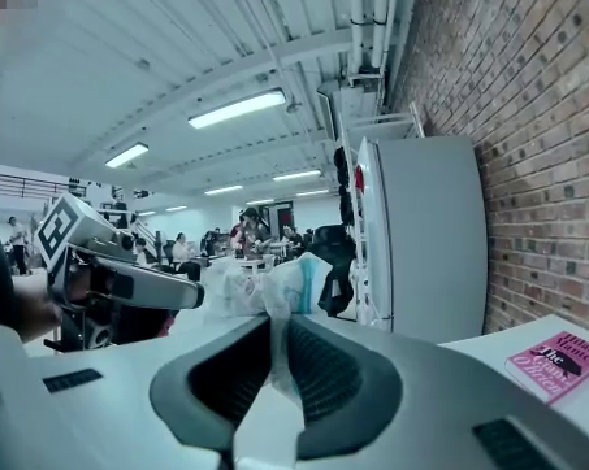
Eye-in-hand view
nearer item, the point at (303, 69) vs the point at (255, 196): the point at (303, 69)
lens-to-point at (221, 182) distance: 13.2 ft
viewer distance to the point at (366, 275): 4.8 ft
more distant of the point at (144, 105) / the point at (130, 70): the point at (144, 105)
depth at the point at (99, 174): 9.3 ft
point-to-point distance the point at (99, 174)–the point at (221, 182): 8.8 ft
